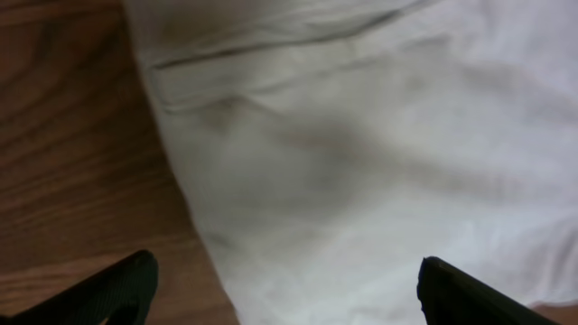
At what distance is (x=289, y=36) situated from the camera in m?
0.135

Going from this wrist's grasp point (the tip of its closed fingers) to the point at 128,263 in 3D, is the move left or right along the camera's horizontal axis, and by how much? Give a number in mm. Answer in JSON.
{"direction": "left", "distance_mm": 44}

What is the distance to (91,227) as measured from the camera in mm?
170

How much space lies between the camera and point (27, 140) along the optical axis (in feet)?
0.465

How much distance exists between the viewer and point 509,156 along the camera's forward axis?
183 mm

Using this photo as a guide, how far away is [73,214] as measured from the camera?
0.164m

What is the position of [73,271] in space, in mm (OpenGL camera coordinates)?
(-137, -68, -183)

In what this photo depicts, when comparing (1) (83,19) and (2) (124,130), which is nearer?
(1) (83,19)

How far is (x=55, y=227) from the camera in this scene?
0.547ft

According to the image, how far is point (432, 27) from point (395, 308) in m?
0.212

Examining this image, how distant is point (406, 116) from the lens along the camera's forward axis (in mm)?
161

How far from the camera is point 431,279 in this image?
88 mm

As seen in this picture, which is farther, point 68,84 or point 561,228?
point 561,228

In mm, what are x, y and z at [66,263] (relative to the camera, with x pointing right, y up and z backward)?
(-138, -62, -179)

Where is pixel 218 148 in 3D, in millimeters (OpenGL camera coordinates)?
(-39, 8, -156)

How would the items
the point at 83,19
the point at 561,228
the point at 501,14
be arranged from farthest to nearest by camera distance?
the point at 561,228 → the point at 501,14 → the point at 83,19

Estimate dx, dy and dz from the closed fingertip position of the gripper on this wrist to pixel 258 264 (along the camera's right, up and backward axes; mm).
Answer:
(-21, -36, -105)

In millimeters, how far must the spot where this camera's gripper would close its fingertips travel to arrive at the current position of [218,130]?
84

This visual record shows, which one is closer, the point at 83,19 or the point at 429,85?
the point at 83,19

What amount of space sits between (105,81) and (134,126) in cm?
2.4

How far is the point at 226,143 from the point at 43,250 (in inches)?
5.14

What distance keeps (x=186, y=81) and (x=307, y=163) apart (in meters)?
0.076

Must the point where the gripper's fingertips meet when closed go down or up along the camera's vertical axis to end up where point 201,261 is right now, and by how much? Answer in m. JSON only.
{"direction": "down", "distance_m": 0.031}

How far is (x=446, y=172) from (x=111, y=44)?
0.635 feet

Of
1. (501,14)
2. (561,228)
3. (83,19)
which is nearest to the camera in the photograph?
(83,19)

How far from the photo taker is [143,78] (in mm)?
136

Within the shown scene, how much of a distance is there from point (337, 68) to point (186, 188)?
0.104 meters
